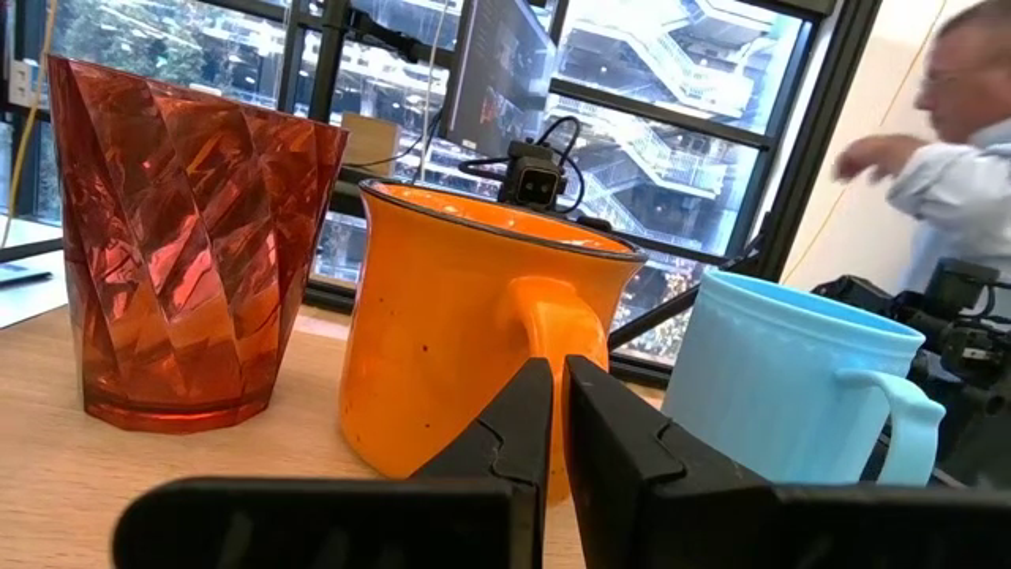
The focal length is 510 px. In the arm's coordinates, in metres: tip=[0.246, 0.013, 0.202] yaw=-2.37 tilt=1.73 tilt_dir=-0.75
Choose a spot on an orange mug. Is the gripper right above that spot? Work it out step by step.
Orange mug: at (493, 283)
Going straight down, the gripper lands: below the picture
Error right in the picture: about -0.018 m
Error up in the picture: about 0.042 m
Picture right, in the arm's axes = (cos(yaw), sin(yaw)) = (cos(-2.37), sin(-2.37)) = (-0.717, -0.697)
Picture up, in the arm's axes = (-sin(yaw), cos(yaw)) = (0.697, -0.717)
Move = error right * picture right + error up * picture up = -0.018 * (-0.717, -0.697) + 0.042 * (0.697, -0.717) = (0.042, -0.018) m
Target = tip + move = (0.246, 0.013) + (0.042, -0.018) = (0.288, -0.005) m
Length of the move = sqrt(0.042^2 + (-0.018)^2) = 0.046 m
Lined up (within 0.02 m)? 0.046 >= 0.02, so no
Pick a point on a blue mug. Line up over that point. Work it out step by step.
Blue mug: at (787, 386)
Going straight down, the gripper lands: below the picture
Error right in the picture: about 0.094 m
Error up in the picture: about 0.071 m
Picture right, in the arm's axes = (cos(yaw), sin(yaw)) = (cos(-2.37), sin(-2.37)) = (-0.717, -0.697)
Picture up, in the arm's axes = (-sin(yaw), cos(yaw)) = (0.697, -0.717)
Move = error right * picture right + error up * picture up = 0.094 * (-0.717, -0.697) + 0.071 * (0.697, -0.717) = (-0.018, -0.116) m
Target = tip + move = (0.246, 0.013) + (-0.018, -0.116) = (0.228, -0.103) m
Length of the move = sqrt((-0.018)^2 + (-0.116)^2) = 0.117 m
Already lined up (within 0.02 m)? 0.117 >= 0.02, so no
